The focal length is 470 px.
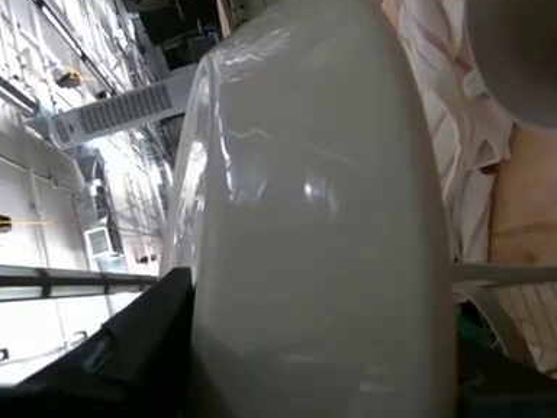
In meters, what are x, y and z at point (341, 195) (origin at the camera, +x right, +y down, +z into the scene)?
(0.009, -0.002, 0.069)

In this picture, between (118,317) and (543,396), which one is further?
(118,317)

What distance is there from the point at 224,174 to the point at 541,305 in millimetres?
482

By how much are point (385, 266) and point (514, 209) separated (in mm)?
464

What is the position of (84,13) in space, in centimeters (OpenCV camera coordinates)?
(-207.8, -209.8, 481.7)

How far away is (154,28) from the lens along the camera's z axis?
11.637 ft

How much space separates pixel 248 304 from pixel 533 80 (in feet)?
0.829

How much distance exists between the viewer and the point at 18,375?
9.238 feet

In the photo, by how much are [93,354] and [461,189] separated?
48.4 cm

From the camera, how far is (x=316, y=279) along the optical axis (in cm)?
6.8

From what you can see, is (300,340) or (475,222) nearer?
(300,340)

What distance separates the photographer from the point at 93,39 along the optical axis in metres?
4.851

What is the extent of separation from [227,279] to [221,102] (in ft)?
0.111

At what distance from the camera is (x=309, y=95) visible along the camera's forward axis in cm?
7.7

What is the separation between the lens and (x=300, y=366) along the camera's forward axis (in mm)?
67

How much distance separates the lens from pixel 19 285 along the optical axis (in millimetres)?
2589

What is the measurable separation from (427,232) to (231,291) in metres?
0.030

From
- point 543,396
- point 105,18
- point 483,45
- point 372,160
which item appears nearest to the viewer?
point 543,396

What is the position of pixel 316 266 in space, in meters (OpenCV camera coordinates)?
(0.005, 0.008, 0.069)

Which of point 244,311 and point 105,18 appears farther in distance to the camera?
point 105,18

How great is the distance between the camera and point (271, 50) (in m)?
0.086

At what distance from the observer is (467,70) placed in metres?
0.400

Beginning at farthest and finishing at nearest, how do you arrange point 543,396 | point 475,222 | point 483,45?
1. point 475,222
2. point 483,45
3. point 543,396
